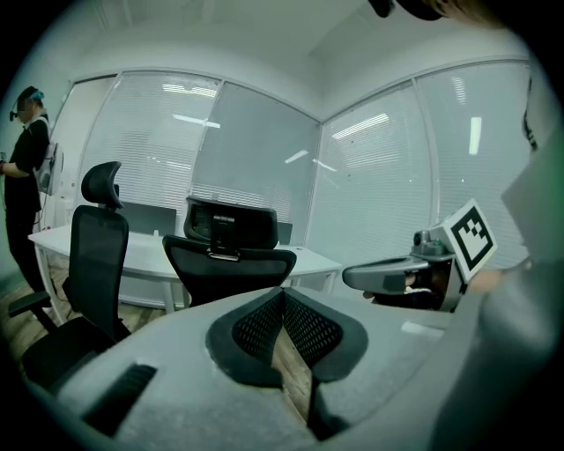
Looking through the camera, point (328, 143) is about 147.1 cm away.
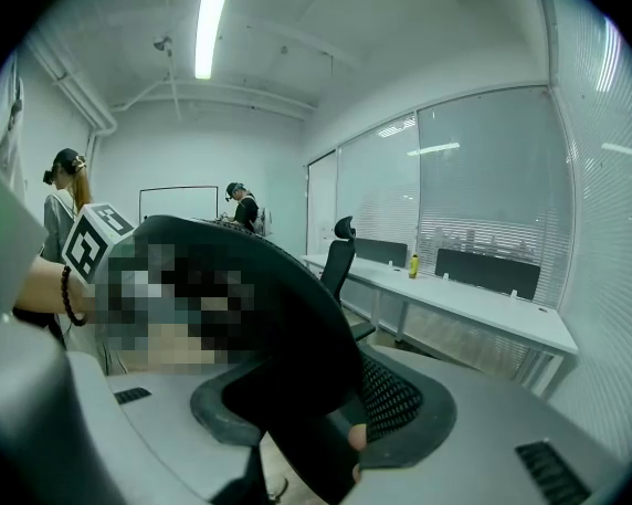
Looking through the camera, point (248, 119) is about 285.0 cm away.
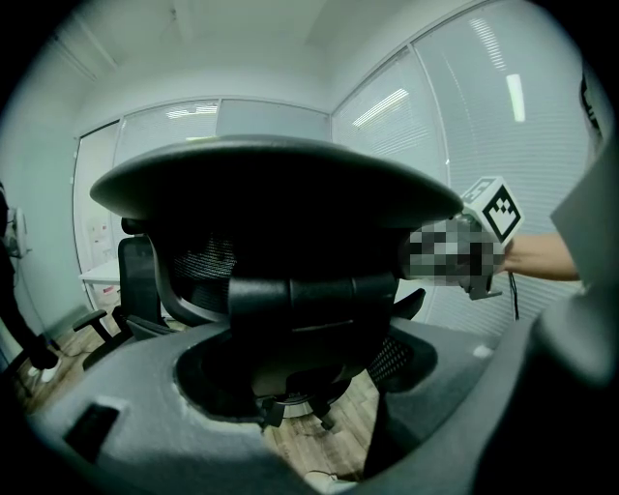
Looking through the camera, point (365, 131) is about 109.8 cm away.
